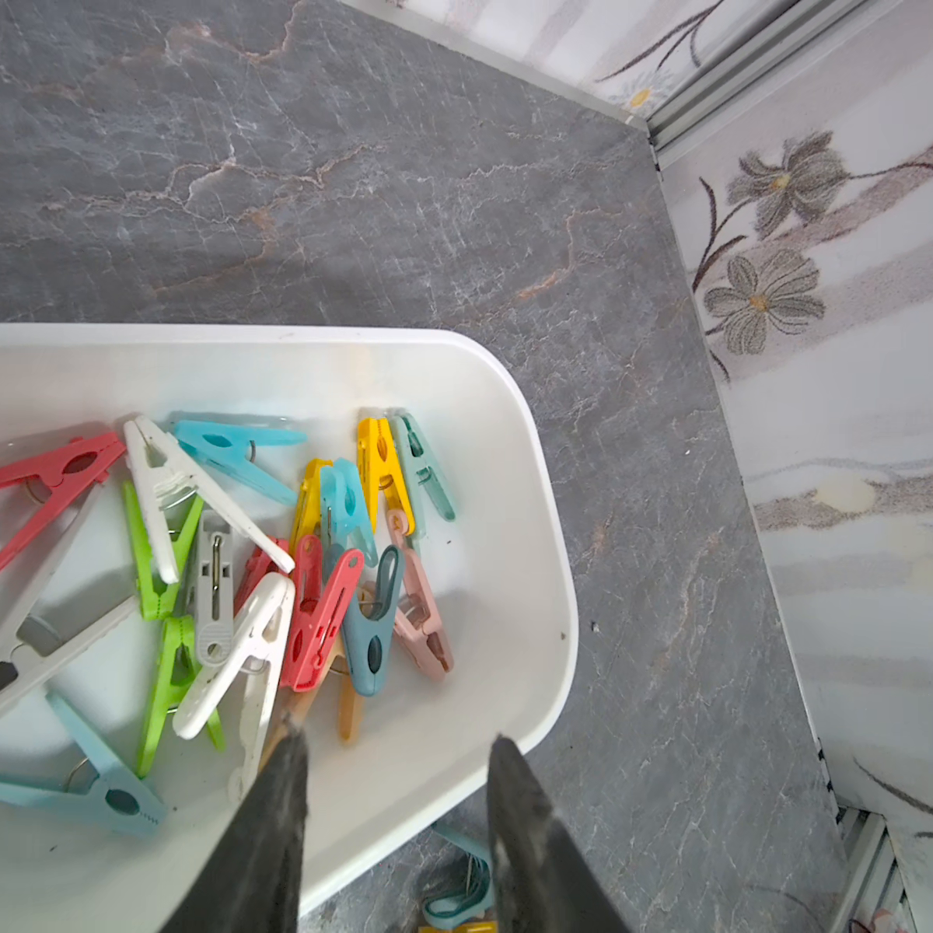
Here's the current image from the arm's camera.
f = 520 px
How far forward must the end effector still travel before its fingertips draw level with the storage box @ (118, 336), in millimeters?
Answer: 81 millimeters ahead.
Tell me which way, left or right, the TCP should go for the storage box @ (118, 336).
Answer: I'm going with left.
